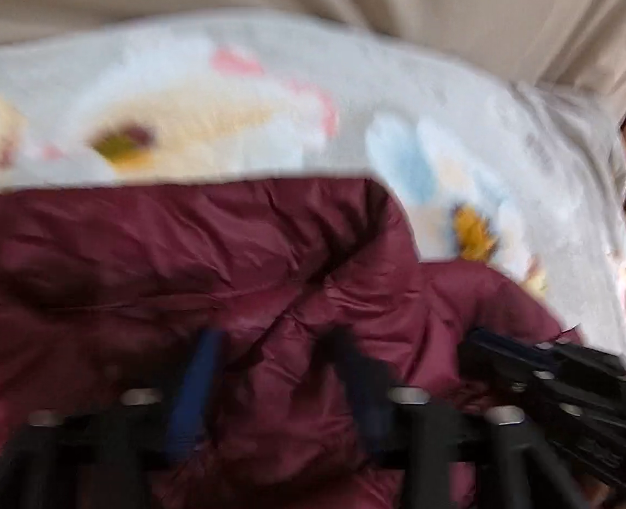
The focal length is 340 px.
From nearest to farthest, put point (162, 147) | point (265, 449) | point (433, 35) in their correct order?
point (265, 449) < point (162, 147) < point (433, 35)

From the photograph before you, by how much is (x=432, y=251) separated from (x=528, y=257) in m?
0.128

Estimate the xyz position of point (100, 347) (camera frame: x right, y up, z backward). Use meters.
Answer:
(-0.073, -0.034, -0.096)

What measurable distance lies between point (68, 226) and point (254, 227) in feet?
0.224

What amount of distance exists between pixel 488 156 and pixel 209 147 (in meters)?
0.254

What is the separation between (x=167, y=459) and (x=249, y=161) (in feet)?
0.436

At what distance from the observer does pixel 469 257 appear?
20.2cm

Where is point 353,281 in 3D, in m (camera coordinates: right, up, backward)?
(0.015, -0.010, -0.124)

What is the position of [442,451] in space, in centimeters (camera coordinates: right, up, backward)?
(2.9, -4.2, -5.9)

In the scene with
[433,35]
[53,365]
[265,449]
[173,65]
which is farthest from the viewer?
[433,35]

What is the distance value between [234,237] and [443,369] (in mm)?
104

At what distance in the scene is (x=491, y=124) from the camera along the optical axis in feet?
1.024

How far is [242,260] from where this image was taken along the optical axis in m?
0.119

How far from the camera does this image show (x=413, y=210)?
0.622 ft

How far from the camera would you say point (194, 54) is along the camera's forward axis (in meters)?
0.188

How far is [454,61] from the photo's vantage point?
1.129 feet

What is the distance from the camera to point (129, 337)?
10.3 centimetres

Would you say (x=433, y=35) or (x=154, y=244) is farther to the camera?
(x=433, y=35)

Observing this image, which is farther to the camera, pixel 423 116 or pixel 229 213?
pixel 423 116

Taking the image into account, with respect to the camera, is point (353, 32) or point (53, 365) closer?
point (53, 365)

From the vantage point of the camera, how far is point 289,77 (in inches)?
7.88

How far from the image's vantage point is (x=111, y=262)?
0.103m
